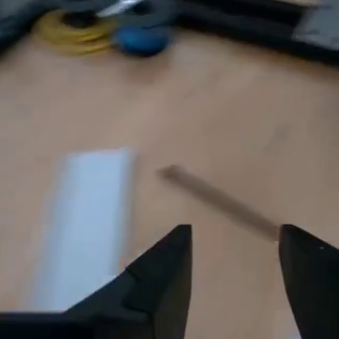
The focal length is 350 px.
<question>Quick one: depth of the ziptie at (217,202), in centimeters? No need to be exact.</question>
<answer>25 cm.</answer>
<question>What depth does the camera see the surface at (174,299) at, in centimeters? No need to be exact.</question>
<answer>7 cm.</answer>
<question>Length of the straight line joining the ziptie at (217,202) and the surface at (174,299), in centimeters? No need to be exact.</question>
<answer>18 cm.</answer>
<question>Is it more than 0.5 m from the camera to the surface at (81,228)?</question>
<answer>Nope.</answer>
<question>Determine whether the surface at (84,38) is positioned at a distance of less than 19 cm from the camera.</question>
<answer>Nope.</answer>
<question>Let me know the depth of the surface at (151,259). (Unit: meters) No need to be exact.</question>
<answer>0.08 m.</answer>
